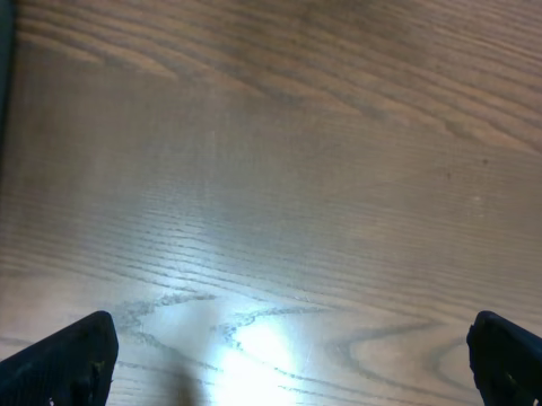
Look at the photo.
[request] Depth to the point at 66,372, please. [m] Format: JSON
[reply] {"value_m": 0.082}
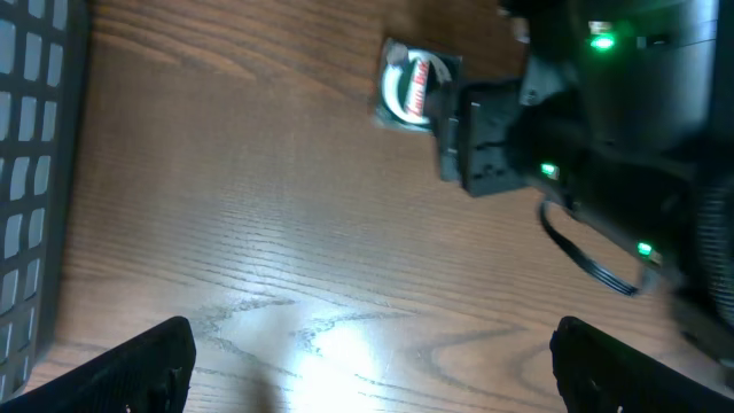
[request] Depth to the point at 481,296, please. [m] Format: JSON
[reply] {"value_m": 0.355}
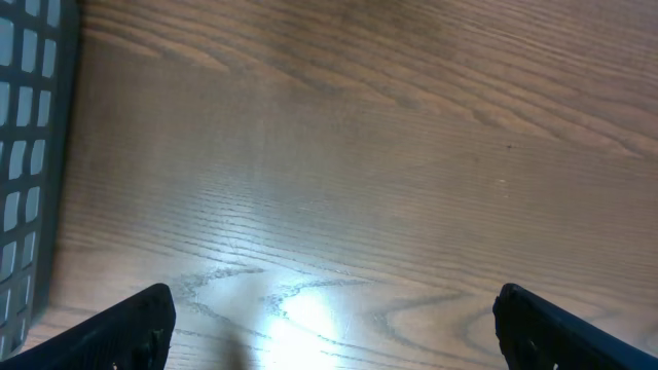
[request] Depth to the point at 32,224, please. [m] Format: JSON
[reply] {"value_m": 0.254}
